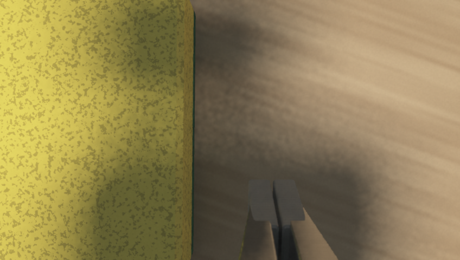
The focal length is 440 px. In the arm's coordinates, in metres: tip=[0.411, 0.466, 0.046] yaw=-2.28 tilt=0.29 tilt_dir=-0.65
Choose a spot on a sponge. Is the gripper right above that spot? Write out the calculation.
Sponge: pixel (97, 129)
Spot straight below the gripper: (263, 183)
Gap right in the picture ~ -0.053 m
Gap up in the picture ~ 0.020 m
Picture right, in the arm's axes = (cos(yaw), sin(yaw)) = (cos(-2.28), sin(-2.28)) = (-0.651, -0.759)
Picture up, in the arm's axes = (-sin(yaw), cos(yaw)) = (0.759, -0.651)
Move = gap right * picture right + gap up * picture up = -0.053 * (-0.651, -0.759) + 0.020 * (0.759, -0.651) = (0.050, 0.027) m
Goal = tip + move = (0.411, 0.466) + (0.050, 0.027) = (0.461, 0.493) m
Length of the move = sqrt(0.050**2 + 0.027**2) = 0.057 m
Lined up (within 0.02 m)? 0.057 >= 0.02, so no
